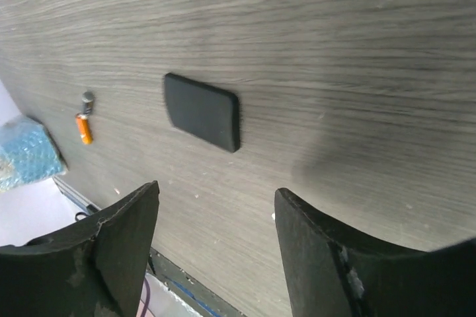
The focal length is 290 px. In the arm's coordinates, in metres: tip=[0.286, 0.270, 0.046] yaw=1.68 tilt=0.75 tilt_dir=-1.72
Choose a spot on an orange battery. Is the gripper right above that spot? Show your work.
Orange battery: pixel (82, 121)
Where the gripper would land: (255, 159)
Gap right in the image ~ -0.225 m
Gap up in the image ~ -0.066 m (as if seen from straight overhead; perspective puts the point's pixel above the landing spot)
Image right, in the arm's axes = (cos(yaw), sin(yaw)) = (cos(1.68), sin(1.68)) = (-0.109, 0.994)
Image up, in the arm's axes = (-sin(yaw), cos(yaw)) = (-0.994, -0.109)
Move = gap right * image right + gap up * image up = -0.225 * (-0.109, 0.994) + (-0.066) * (-0.994, -0.109) = (0.090, -0.216) m
New position = tip + move = (0.286, 0.270) + (0.090, -0.216) = (0.376, 0.054) m
Distance to move = sqrt(0.090**2 + (-0.216)**2) = 0.234 m
Lined up (within 0.02 m)? 0.234 >= 0.02, so no
